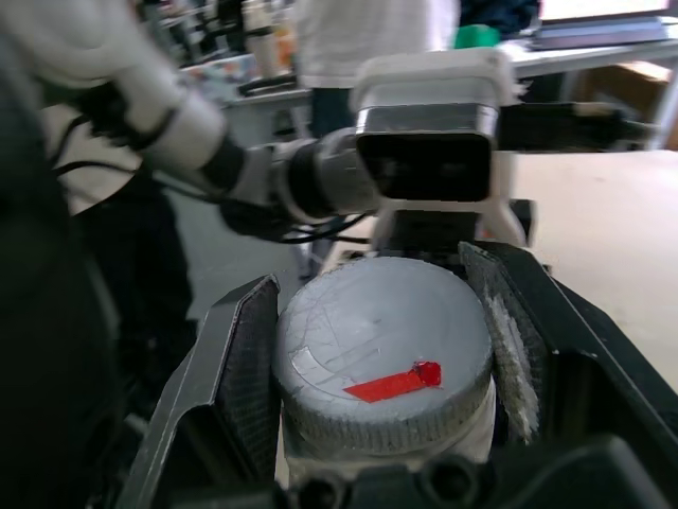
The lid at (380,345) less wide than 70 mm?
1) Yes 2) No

1

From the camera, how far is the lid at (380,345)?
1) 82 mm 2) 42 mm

1

